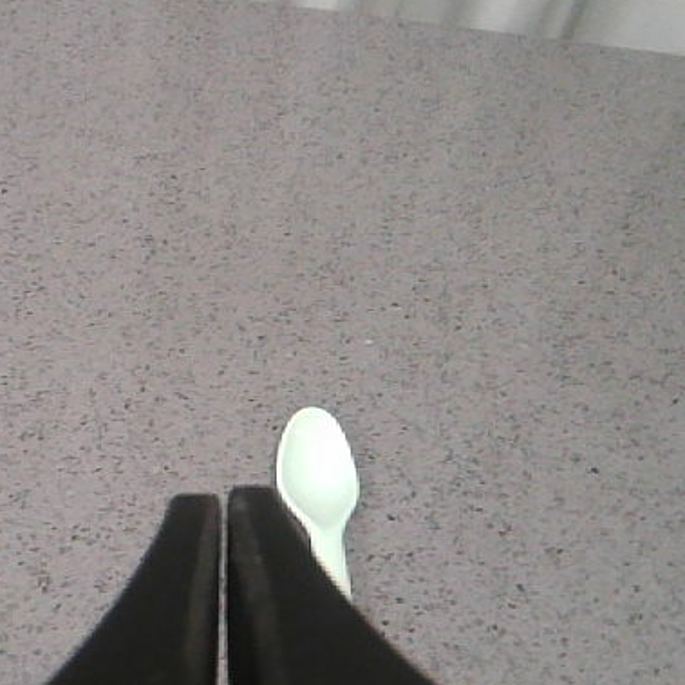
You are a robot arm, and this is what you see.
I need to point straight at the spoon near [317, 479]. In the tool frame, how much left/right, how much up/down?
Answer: In gripper coordinates, pointing the fingers straight at the spoon near [317, 479] calls for a shift of 4.2cm right and 11.3cm down.
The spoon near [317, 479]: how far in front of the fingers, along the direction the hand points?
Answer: Moving straight along its axis, the tool tip reaches the level of the spoon near [317, 479] after 20.0cm.
